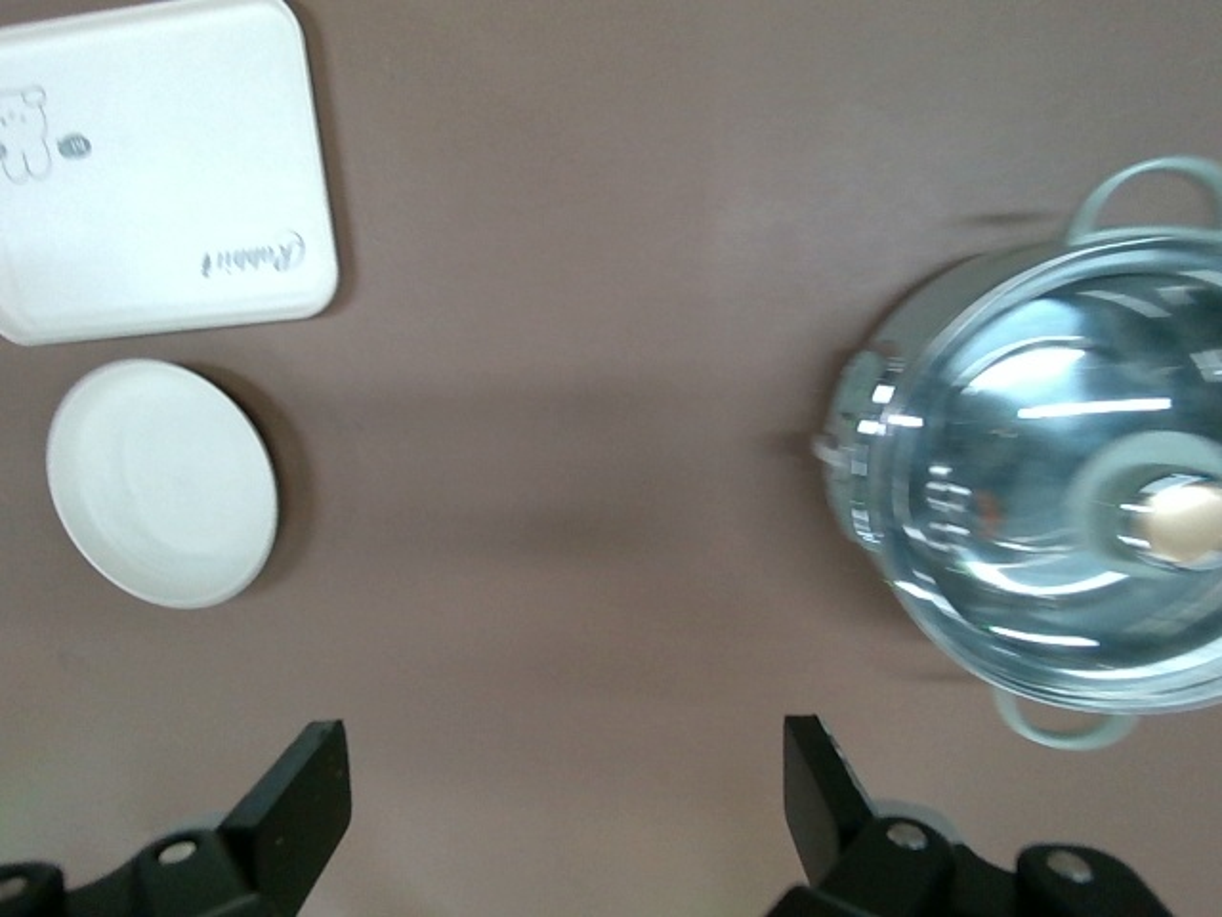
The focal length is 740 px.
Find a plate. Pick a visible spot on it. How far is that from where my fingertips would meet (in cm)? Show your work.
Where the fingertips would meet: at (567, 730), depth: about 16.4 cm
Plate: at (159, 467), depth: about 59.6 cm
Ahead = object depth - fingertip depth = 59.6 - 16.4 = 43.2 cm
Right of the fingertips: about -36.0 cm
Down from the fingertips: about -5.5 cm
Distance = sqrt(ahead^2 + right^2 + down^2) = sqrt(43.2^2 + (-36.0)^2 + (-5.5)^2) = 56.5 cm
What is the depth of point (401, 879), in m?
0.645
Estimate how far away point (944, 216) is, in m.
0.464
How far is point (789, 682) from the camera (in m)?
0.546
